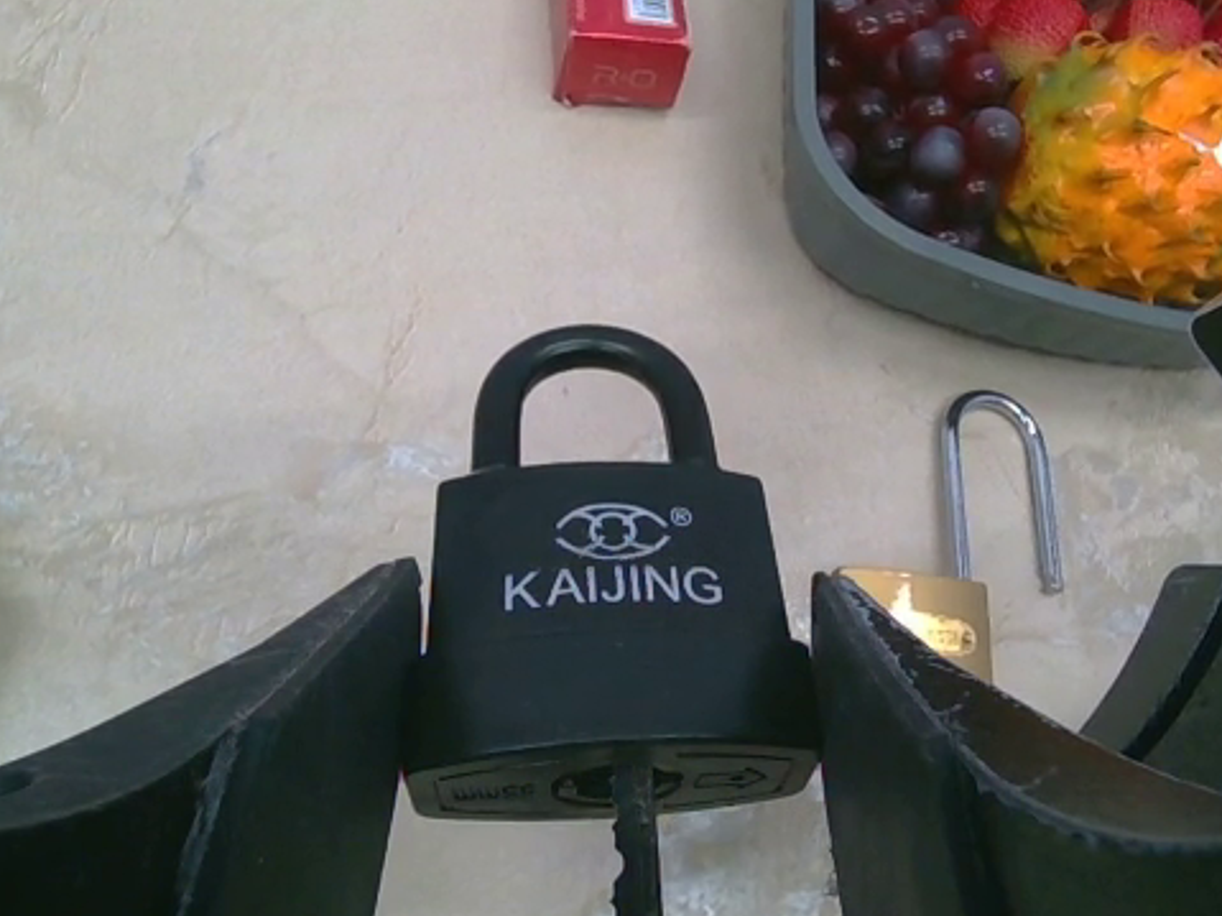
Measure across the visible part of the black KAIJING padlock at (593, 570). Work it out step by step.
Actual span ≈ 5.1 cm
Endpoints: (432, 584), (775, 556)
Span in pixels = √((775 − 432)² + (584 − 556)²) = 344 px
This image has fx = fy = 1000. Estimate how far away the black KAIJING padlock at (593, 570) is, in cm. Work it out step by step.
Distance from the camera = focal length × actual span / span in pixels = 1000 × 5.1 / 344 = 14.8 cm
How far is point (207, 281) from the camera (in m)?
0.341
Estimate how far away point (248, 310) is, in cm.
34.1
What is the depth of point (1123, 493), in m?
0.397
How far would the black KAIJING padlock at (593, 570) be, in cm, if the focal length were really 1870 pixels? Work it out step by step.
Distance from the camera = focal length × actual span / span in pixels = 1870 × 5.1 / 344 = 27.7 cm
